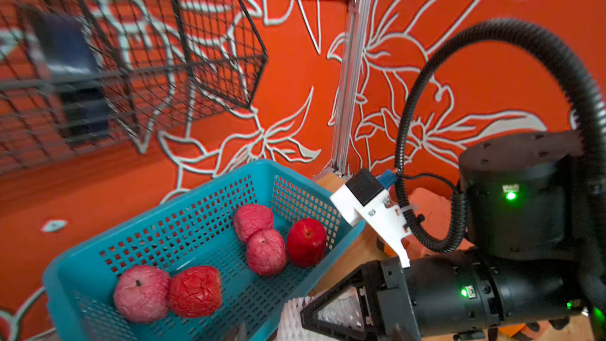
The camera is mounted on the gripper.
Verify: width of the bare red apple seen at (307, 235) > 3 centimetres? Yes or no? Yes
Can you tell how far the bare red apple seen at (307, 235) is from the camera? 39.9 centimetres
